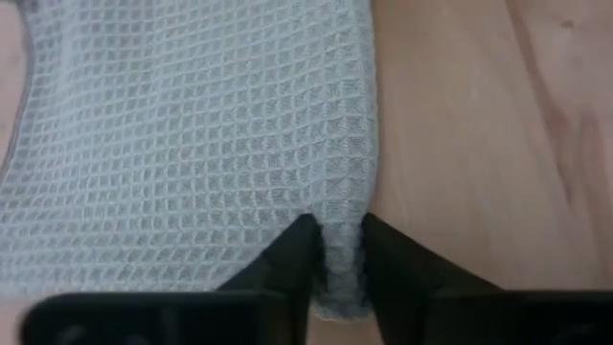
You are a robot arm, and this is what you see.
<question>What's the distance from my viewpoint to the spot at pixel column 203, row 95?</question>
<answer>about 0.136 m</answer>
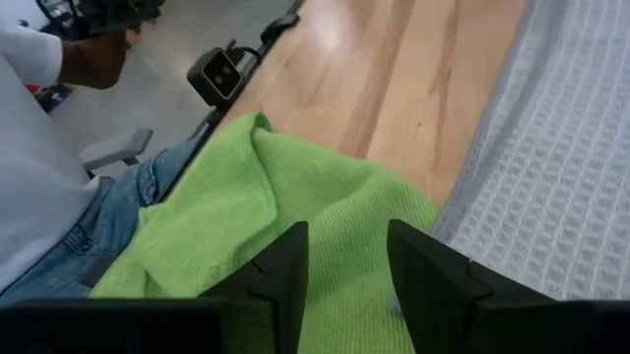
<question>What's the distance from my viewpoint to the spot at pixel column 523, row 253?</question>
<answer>about 0.138 m</answer>
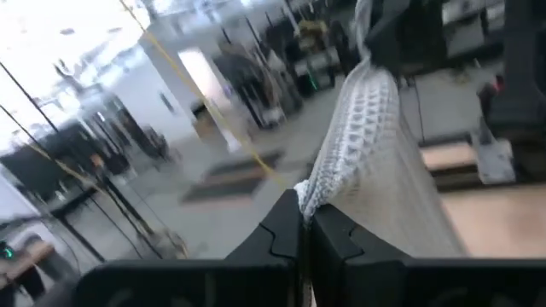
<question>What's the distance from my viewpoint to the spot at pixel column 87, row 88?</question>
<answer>about 4.057 m</answer>
